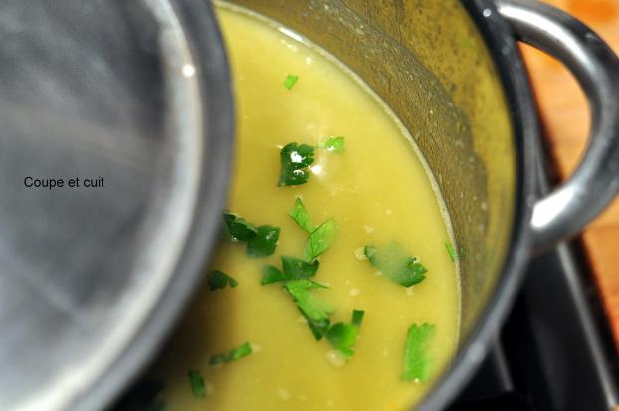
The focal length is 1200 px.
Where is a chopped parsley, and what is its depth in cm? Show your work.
Pixel: (396, 264)
Edge pixels: (365, 247), (424, 278)
Size in pixels = √((424 - 365)² + (278 - 247)²) = 67 px
Physical size ≈ 2.1 cm
Depth = focal length · physical size / size in pixels = 1200 · 2.1 / 67 = 37.6 cm
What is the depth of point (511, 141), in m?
0.318
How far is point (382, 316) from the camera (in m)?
0.373
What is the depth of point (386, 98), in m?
0.415
